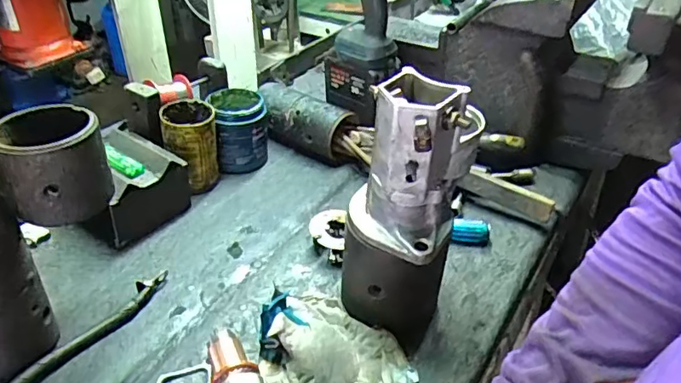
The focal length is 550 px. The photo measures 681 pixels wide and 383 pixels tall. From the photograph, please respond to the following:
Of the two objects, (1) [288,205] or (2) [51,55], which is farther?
(2) [51,55]

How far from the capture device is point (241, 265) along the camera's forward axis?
680mm

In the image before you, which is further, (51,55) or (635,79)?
(51,55)

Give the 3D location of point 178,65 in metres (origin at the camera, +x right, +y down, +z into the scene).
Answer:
(-0.770, -0.601, 2.613)

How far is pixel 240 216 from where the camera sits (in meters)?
0.761

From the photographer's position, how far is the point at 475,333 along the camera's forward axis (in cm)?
60.2

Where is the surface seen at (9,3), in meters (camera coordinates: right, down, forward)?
(-0.508, -0.288, 0.844)

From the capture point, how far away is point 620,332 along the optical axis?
34.8 cm

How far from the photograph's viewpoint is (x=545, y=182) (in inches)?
32.41

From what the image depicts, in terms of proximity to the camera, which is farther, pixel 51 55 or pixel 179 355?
pixel 51 55

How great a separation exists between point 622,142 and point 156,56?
3.472 feet

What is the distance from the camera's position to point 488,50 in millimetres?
812

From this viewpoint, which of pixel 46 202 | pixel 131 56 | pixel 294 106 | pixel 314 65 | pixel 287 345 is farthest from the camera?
pixel 131 56

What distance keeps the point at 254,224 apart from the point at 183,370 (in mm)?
240

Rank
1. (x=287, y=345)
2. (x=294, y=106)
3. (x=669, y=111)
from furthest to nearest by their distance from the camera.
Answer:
(x=294, y=106) → (x=669, y=111) → (x=287, y=345)

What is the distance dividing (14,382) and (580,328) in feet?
1.648

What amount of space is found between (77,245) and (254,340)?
27.3 cm

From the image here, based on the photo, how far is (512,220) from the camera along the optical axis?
2.471ft

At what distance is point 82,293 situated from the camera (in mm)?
635

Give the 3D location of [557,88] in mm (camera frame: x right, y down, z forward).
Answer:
(308, -147, 781)

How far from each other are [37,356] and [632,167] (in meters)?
0.799

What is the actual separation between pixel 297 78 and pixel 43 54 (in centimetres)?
46.4

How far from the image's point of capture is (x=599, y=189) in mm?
832
